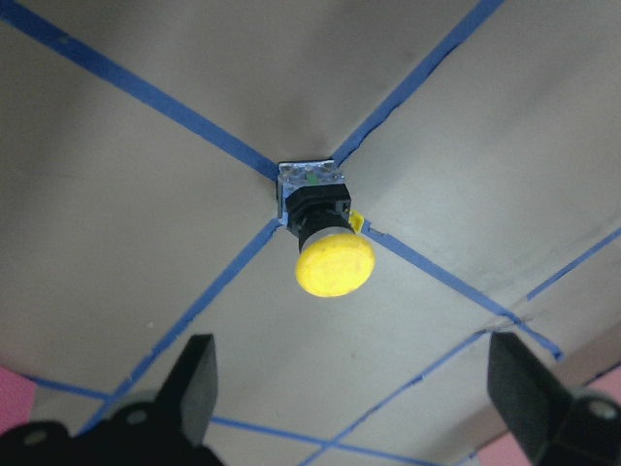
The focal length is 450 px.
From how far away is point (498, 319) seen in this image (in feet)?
1.339

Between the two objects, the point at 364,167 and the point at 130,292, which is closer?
the point at 364,167

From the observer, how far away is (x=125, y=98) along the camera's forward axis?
0.690 ft

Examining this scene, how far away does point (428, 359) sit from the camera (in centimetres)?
42.8

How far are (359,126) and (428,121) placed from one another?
4.0cm

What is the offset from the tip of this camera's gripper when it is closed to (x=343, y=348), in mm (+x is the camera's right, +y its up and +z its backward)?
(9, -60, -226)

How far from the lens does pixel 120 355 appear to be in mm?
330

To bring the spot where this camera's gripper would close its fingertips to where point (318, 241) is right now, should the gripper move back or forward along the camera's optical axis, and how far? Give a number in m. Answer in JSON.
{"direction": "forward", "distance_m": 0.048}

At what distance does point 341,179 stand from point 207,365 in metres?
0.139

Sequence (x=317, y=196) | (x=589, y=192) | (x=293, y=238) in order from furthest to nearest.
(x=589, y=192), (x=293, y=238), (x=317, y=196)

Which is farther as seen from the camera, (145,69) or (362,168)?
(362,168)

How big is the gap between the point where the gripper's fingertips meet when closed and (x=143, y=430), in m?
0.081

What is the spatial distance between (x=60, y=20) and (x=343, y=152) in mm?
145

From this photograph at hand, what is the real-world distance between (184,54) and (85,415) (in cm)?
31.1

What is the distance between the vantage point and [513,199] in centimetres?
31.0

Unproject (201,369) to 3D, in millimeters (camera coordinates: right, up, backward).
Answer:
(-33, -39, -128)

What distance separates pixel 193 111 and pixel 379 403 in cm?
36.0

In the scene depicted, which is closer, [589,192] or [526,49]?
[526,49]

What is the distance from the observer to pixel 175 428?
9.7 centimetres

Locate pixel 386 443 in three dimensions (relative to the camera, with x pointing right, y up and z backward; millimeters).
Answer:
(80, -249, -534)

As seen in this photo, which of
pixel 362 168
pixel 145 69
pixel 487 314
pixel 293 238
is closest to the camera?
pixel 145 69

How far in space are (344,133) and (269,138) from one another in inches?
1.63

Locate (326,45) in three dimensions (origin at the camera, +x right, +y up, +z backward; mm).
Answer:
(4, 87, -213)

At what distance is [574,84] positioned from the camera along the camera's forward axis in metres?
0.258

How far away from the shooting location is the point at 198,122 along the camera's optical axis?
22.5 cm

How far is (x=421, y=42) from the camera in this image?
0.222m

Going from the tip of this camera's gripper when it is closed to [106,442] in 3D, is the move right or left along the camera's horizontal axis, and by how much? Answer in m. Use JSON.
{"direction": "left", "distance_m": 0.054}
